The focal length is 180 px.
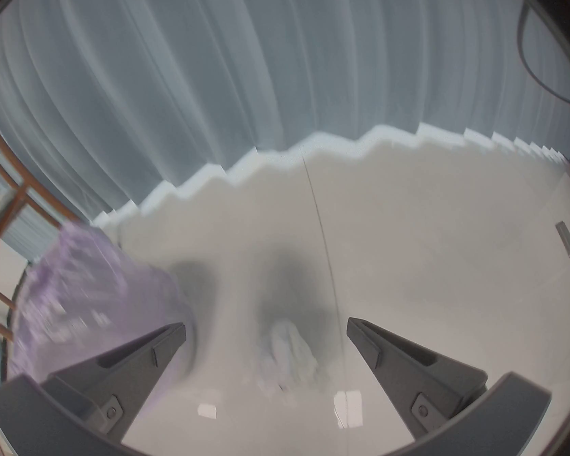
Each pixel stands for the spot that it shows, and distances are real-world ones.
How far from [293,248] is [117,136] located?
25.78 inches

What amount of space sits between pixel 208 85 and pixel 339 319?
546mm

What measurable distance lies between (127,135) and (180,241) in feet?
1.431

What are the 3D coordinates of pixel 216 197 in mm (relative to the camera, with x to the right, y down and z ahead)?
(-191, -86, 468)

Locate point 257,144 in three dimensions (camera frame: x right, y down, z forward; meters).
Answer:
(-0.085, -0.267, 0.535)

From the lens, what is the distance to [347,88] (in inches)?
14.04

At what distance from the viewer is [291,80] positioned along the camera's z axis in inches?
13.83

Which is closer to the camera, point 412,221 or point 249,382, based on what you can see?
point 249,382

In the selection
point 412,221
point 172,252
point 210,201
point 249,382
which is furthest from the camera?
point 210,201

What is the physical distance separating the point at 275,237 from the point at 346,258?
0.144 metres

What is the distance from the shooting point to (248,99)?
0.408 meters

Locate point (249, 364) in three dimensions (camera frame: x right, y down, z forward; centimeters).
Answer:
(-5.0, 20.4, 21.7)

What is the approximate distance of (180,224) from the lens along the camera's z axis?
0.434 m

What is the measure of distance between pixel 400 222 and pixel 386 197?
0.247 feet

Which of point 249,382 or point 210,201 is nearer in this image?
point 249,382

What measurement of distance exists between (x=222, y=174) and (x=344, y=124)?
0.392 m

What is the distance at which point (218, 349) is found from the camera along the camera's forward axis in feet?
0.776

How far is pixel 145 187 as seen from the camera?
52.8 cm

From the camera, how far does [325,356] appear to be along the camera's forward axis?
0.210 meters

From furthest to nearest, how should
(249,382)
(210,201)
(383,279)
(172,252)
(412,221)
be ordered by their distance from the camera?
1. (210,201)
2. (172,252)
3. (412,221)
4. (383,279)
5. (249,382)

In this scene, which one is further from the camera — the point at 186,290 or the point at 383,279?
the point at 186,290

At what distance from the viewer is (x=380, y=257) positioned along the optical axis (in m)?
0.285

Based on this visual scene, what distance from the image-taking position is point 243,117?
441 mm
